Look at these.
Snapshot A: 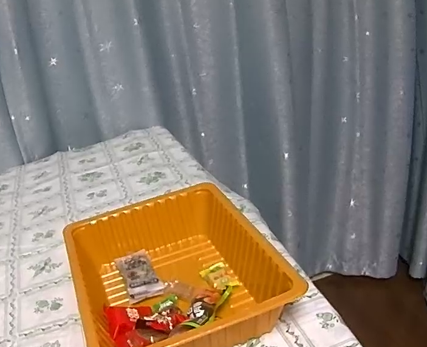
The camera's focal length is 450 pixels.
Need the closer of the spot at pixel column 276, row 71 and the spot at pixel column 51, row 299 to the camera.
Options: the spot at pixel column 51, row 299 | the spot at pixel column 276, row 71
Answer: the spot at pixel column 51, row 299
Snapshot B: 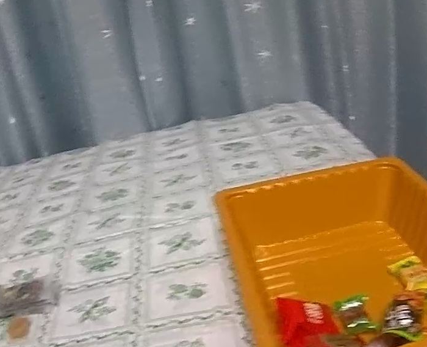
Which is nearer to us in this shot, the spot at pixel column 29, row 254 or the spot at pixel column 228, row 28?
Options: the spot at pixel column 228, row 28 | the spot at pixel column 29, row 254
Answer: the spot at pixel column 29, row 254
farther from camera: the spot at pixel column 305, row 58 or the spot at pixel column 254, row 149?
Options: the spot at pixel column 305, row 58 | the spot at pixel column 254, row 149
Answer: the spot at pixel column 305, row 58
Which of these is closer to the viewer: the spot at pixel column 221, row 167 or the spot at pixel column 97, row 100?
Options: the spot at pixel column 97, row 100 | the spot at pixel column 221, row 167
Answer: the spot at pixel column 221, row 167
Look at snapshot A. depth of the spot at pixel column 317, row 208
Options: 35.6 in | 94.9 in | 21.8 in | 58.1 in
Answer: 58.1 in
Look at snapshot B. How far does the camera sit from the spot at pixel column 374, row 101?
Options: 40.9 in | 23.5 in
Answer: 40.9 in
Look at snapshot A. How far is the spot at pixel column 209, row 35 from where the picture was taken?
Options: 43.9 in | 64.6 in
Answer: 43.9 in
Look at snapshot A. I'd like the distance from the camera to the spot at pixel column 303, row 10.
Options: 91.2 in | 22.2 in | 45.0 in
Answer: 45.0 in
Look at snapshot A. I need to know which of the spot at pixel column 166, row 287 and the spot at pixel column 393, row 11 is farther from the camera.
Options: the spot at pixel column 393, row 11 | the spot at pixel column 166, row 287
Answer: the spot at pixel column 393, row 11
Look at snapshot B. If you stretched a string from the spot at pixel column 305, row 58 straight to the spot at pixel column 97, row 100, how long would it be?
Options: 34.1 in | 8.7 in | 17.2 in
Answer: 17.2 in
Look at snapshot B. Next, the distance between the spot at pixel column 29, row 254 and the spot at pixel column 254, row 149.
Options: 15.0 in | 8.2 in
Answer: 15.0 in
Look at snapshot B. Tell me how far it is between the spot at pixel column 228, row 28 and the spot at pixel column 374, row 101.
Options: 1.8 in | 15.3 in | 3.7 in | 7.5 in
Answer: 15.3 in
